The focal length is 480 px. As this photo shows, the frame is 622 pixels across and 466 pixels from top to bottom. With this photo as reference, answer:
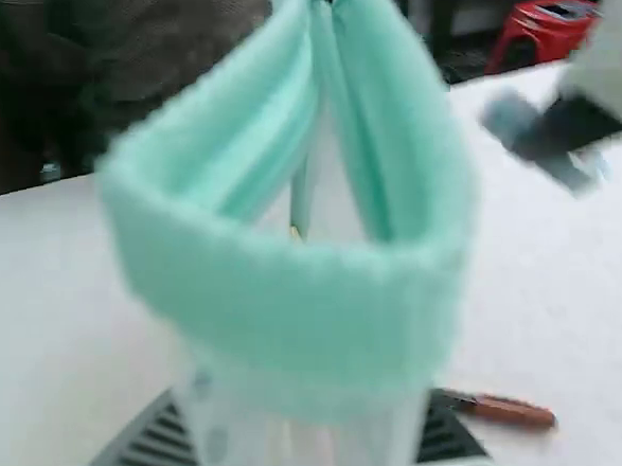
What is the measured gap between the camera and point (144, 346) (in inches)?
12.47

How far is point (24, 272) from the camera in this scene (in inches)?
15.02

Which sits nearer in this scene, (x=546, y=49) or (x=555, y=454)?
(x=555, y=454)

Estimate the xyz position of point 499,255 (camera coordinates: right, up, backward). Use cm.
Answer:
(14.0, -1.7, -35.4)

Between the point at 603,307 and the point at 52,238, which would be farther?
the point at 52,238

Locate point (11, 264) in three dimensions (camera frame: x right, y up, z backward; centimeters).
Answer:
(-24.2, -2.5, -38.9)

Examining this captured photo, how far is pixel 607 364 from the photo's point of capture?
0.278 meters

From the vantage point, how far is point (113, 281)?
365mm

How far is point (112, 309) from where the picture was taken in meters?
0.344

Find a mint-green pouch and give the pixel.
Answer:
[294,289]

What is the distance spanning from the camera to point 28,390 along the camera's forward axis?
11.77 inches

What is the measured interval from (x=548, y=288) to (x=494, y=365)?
0.260 feet

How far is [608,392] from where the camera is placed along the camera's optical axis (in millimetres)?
265

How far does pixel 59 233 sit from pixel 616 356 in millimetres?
425

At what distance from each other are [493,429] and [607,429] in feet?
0.194

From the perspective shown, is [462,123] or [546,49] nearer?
[462,123]

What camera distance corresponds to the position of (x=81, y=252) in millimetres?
394

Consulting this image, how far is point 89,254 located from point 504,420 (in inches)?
12.80
